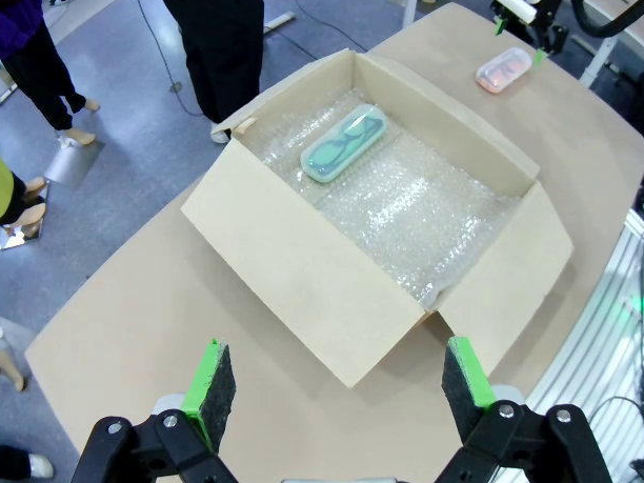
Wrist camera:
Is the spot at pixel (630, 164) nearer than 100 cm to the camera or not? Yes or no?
yes

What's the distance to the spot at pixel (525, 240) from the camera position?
44.6 cm

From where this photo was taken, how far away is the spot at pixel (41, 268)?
150.5 cm

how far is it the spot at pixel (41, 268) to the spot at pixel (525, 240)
194.7 cm

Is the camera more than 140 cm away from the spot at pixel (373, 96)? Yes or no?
no

